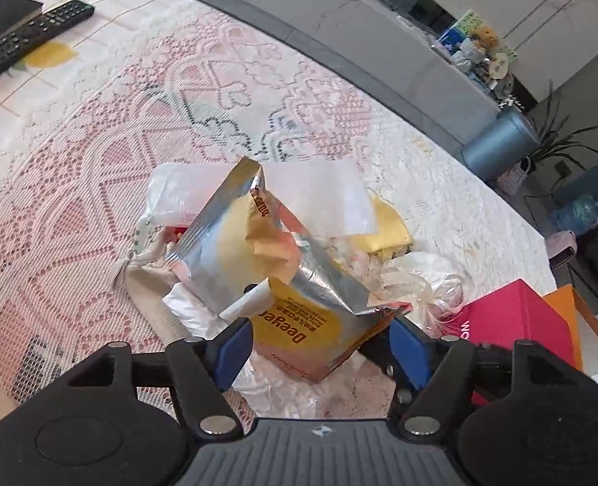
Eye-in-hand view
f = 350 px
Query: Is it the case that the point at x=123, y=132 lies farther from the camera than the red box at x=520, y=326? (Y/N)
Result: Y
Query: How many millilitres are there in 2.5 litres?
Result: There are 2,500 millilitres in 2.5 litres.
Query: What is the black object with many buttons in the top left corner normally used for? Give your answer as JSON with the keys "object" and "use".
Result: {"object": "remote control", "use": "operating a device such as a television from a distance"}
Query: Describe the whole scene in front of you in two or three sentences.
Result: Your gripper is over a table covered with a pink and white lace-patterned cloth, with a shiny foil packet between its two blue-tipped fingers. Around the packet are crumpled white plastic, a beige cloth item and a bright pinkish-red box. Beyond the table there are a grey pot with a dark plant and some small colourful items on a ledge.
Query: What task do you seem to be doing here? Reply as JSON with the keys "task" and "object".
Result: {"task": "picking up or handling a piece of packaging on a cluttered table", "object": "shiny gold and silver foil packet"}
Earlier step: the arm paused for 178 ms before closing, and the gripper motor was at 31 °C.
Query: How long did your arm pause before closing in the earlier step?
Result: The arm paused for 178 ms before closing.
